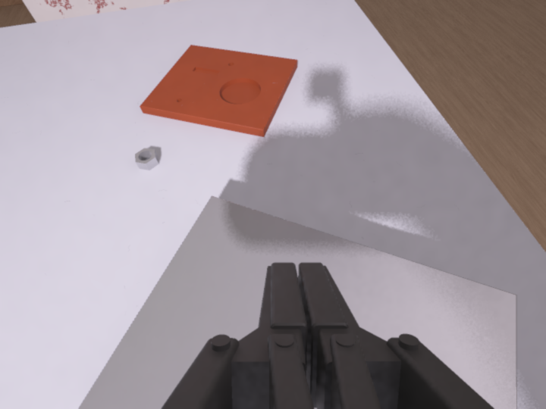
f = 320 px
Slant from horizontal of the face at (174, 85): 0 deg
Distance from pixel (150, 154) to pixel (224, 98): 0.109 meters
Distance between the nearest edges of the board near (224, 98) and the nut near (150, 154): 0.055 meters
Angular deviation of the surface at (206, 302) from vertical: 90 deg
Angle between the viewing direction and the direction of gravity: 34 deg
